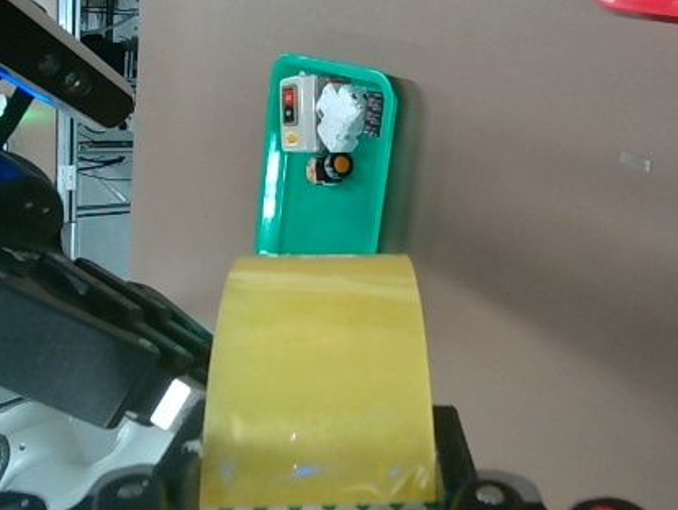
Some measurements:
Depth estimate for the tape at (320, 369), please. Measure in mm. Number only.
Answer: 151
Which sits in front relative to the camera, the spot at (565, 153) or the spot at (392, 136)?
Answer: spot at (565, 153)
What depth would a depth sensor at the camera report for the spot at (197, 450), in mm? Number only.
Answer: 139
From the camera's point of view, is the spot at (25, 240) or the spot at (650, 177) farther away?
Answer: spot at (650, 177)
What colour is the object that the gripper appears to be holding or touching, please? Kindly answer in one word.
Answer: Yellow
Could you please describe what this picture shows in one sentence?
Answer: A wide yellow object with a shiny, curved surface is in front of the camera at the gripper, above a brownish surface with a green tray of small items on it, while black and white robot equipment is visible on the left.
